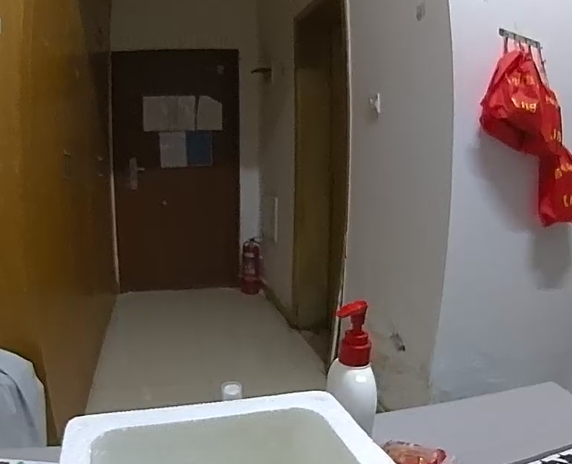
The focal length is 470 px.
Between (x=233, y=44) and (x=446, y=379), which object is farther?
(x=233, y=44)

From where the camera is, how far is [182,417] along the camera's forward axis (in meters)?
0.260

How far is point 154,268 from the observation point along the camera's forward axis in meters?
3.819

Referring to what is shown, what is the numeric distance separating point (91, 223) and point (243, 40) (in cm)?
217.1

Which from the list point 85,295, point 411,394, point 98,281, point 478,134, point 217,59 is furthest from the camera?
point 217,59

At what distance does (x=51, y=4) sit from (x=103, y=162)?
71.52 inches

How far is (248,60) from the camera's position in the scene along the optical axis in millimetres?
3791

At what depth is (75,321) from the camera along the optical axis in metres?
1.841

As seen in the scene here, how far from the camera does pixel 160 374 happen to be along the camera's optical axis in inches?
89.78

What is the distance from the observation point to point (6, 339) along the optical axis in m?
1.205

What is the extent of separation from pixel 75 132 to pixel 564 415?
7.243ft

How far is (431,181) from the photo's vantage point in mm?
1528

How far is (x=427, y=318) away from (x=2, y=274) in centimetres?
137.5

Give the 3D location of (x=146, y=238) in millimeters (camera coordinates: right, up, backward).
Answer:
(-1152, -37, -3775)

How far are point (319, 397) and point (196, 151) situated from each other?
3.663 metres

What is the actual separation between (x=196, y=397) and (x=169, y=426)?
194.8cm

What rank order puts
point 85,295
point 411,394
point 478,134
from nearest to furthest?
1. point 478,134
2. point 411,394
3. point 85,295

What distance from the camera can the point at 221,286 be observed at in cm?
400.4

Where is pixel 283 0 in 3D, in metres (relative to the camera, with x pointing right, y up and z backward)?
(0.034, 1.672, -3.039)

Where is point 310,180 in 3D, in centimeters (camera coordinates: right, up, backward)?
(15.4, 32.4, -290.7)

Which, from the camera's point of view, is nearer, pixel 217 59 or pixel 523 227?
pixel 523 227

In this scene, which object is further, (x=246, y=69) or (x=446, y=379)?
(x=246, y=69)

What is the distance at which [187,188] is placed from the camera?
12.512 ft
